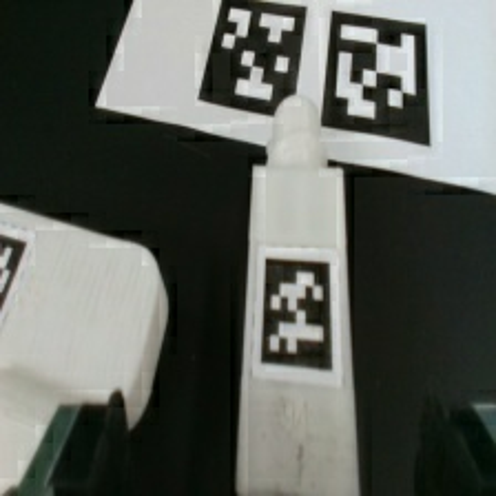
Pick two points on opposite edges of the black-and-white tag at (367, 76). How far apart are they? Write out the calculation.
Actual span ≈ 4.5 cm
Edges: (328, 73), (425, 82)
Apparent span = √((425 - 328)² + (82 - 73)²) = 97 px
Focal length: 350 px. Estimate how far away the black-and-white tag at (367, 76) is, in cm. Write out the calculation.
Depth = focal length × actual span / apparent span = 350 × 4.5 / 97 = 16.2 cm
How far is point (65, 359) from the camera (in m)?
0.11
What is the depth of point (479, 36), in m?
0.17
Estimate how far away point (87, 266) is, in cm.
12.3
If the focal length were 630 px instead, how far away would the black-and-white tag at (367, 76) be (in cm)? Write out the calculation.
Depth = focal length × actual span / apparent span = 630 × 4.5 / 97 = 29.2 cm
